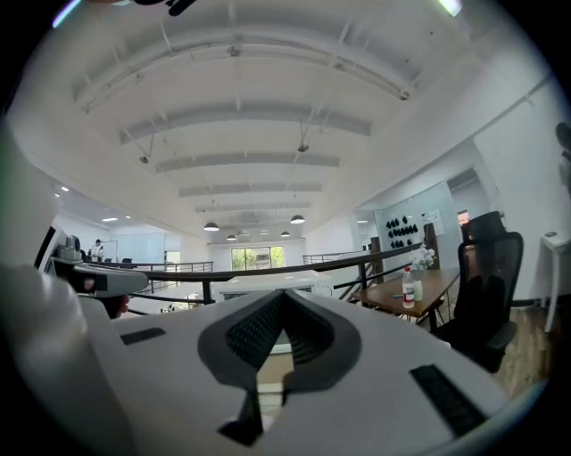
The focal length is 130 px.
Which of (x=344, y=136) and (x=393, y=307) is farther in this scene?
(x=344, y=136)

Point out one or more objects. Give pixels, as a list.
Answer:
- oven [267,283]

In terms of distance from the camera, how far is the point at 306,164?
350.8 centimetres

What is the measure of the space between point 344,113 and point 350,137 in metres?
0.71

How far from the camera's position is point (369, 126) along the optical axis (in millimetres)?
2287

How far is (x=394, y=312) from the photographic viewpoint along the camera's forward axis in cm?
56.1

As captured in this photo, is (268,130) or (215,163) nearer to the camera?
(268,130)

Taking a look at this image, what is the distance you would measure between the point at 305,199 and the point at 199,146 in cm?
420.7

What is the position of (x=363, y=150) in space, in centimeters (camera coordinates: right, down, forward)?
(188.2, -176.6, 276.8)

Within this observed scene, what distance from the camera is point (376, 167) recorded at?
97.76 inches

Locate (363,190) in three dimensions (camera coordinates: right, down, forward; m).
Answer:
(1.914, -0.826, 3.003)

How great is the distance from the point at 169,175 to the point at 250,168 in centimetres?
255.3

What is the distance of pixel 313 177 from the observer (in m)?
4.34

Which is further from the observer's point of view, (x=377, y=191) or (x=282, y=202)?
(x=282, y=202)

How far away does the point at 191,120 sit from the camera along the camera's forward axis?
1.79 m

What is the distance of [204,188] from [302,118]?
12.935 feet

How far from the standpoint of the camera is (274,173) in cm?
406.1

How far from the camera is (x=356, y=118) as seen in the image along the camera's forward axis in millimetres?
2135
